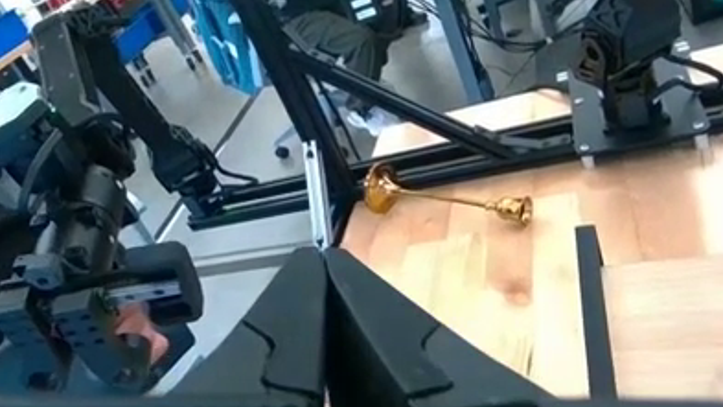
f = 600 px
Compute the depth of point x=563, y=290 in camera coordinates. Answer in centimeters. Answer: 58
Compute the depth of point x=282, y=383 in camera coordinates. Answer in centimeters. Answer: 6
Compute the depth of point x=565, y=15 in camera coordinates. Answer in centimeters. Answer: 268
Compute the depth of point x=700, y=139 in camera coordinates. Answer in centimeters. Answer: 67
